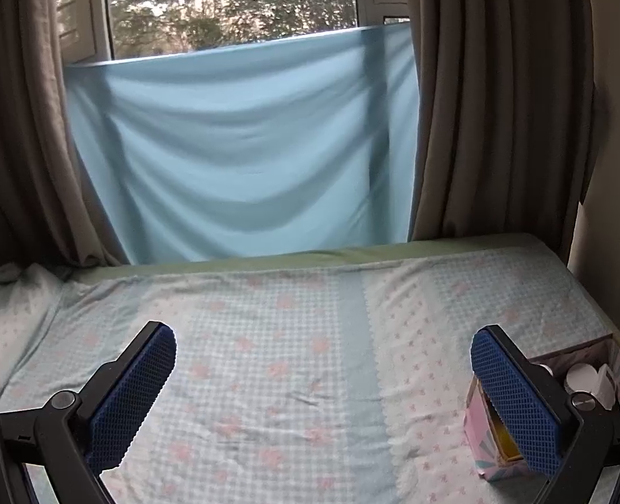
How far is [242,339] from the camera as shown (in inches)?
30.72

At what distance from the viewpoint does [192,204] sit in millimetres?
1216

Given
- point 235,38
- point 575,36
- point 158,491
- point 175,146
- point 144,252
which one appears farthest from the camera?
point 144,252

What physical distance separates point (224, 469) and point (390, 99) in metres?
1.07

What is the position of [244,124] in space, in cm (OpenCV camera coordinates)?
(-21.2, -40.4, 107.2)

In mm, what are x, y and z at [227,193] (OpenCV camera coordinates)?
(-289, -201, 1195)

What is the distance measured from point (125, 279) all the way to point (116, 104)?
59.6 cm

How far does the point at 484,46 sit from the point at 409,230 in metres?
0.61

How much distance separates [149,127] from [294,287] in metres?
0.74

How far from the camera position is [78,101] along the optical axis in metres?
0.99

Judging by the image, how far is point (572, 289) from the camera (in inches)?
28.83

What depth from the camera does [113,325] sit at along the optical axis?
2.771 ft

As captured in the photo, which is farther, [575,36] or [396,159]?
[396,159]

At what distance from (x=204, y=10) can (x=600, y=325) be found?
1421 mm

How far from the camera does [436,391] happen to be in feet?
1.99

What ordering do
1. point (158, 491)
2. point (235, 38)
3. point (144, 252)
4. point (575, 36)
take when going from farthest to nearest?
point (144, 252)
point (235, 38)
point (575, 36)
point (158, 491)

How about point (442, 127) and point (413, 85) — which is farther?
point (413, 85)

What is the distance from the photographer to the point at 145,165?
3.735 ft

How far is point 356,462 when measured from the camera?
0.51 m

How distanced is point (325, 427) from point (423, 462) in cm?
18.5

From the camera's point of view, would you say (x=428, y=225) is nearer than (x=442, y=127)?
No

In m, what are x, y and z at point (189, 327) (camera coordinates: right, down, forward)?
(-0.297, 0.188, 0.826)

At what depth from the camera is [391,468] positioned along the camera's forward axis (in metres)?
0.49
